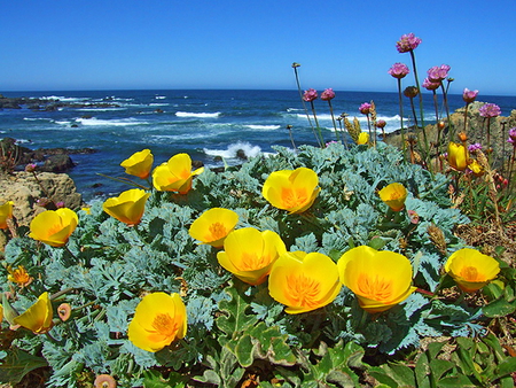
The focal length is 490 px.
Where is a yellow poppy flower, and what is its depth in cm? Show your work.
Location: (304, 281)
Opposite edges: (268, 282), (337, 280)
Span in the image = sqrt((337 - 268)^2 + (282 - 280)^2) = 69 px
Physical span: about 5.4 cm
Depth = focal length * physical span / span in the image = 490 * 5.4 / 69 = 38.3 cm
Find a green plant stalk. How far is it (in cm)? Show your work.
Location: (420, 102)
Opposite edges: (412, 49), (425, 158)
Span in the image = sqrt((425 - 412)^2 + (158 - 49)^2) = 110 px
Physical span: about 13.1 cm
Depth = focal length * physical span / span in the image = 490 * 13.1 / 110 = 58.4 cm
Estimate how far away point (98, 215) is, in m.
0.577
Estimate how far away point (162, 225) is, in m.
0.511
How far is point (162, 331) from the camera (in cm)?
38.9
